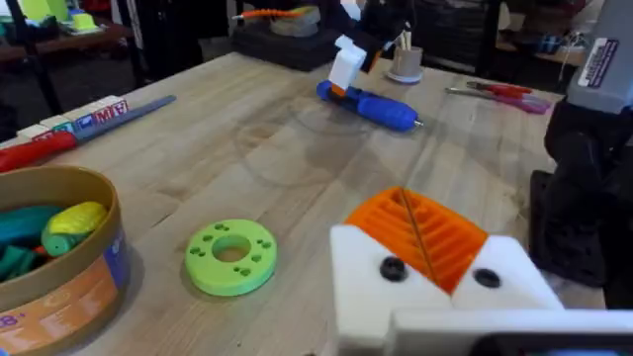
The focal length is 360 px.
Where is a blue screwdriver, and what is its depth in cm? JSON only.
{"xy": [386, 112], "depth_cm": 60.4}
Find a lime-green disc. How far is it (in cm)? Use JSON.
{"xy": [231, 240], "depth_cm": 37.5}
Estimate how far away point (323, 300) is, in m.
0.337
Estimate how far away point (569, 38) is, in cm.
167.9
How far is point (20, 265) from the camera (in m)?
0.260
